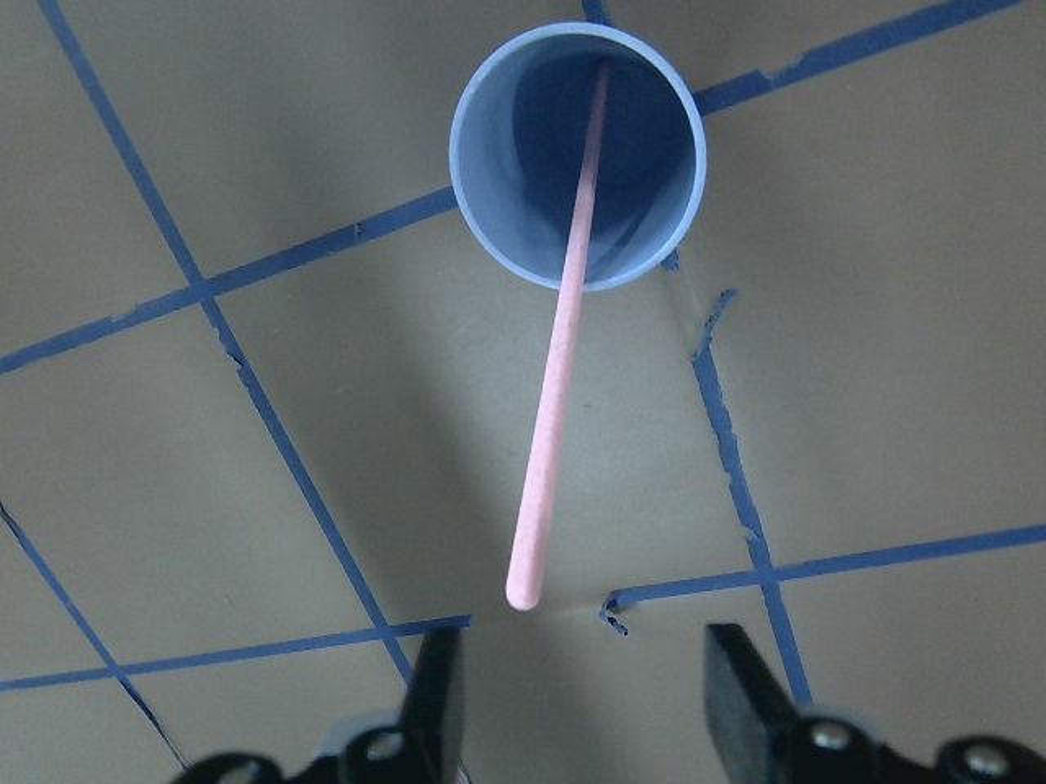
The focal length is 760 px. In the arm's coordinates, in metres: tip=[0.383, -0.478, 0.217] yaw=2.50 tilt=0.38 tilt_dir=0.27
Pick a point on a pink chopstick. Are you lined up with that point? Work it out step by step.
Pink chopstick: at (525, 580)
Going straight down, the gripper lands at: (663, 339)
Offset right in the picture ≈ -0.019 m
Offset up in the picture ≈ 0.003 m
Picture right, in the arm's axes = (cos(yaw), sin(yaw)) = (cos(2.50), sin(2.50)) = (-0.801, 0.598)
Picture up, in the arm's axes = (-sin(yaw), cos(yaw)) = (-0.598, -0.801)
Move = offset right × picture right + offset up × picture up = -0.019 × (-0.801, 0.598) + 0.003 × (-0.598, -0.801) = (0.013, -0.014) m
Goal = tip + move = (0.383, -0.478) + (0.013, -0.014) = (0.396, -0.492) m
Distance to move = √(0.013² + (-0.014)²) = 0.019 m
Lined up (within 0.02 m)? 0.019 < 0.02, so yes
